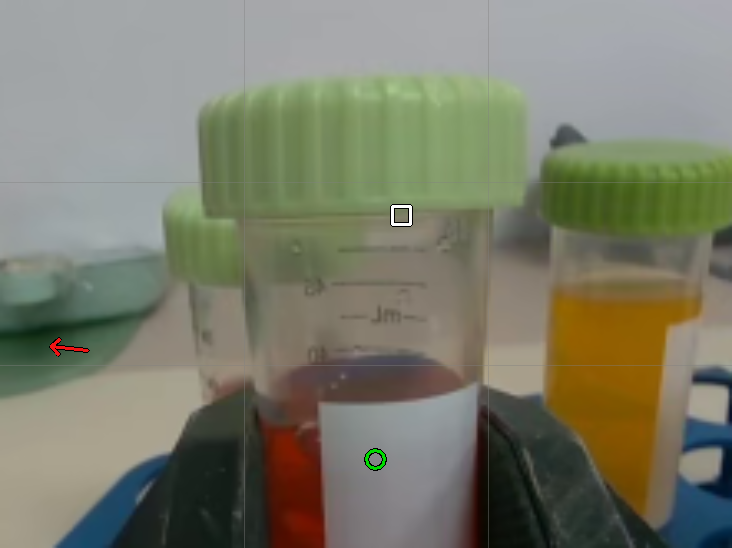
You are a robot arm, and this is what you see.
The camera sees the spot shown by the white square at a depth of 75 millimetres.
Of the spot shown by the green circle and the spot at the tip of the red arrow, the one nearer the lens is the spot shown by the green circle.
